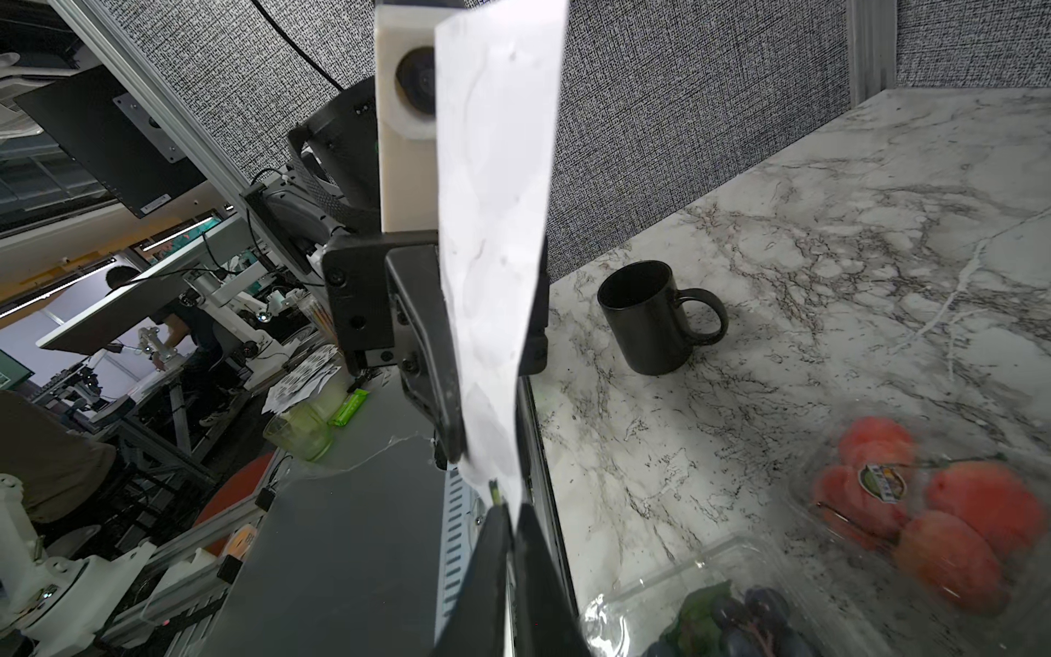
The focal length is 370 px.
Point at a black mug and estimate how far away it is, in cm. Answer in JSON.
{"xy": [669, 343], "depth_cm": 41.4}
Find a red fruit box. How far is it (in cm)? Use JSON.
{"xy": [936, 502], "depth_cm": 21.7}
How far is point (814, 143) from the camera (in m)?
0.625
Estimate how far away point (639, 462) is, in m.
0.371
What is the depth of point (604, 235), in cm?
78.7
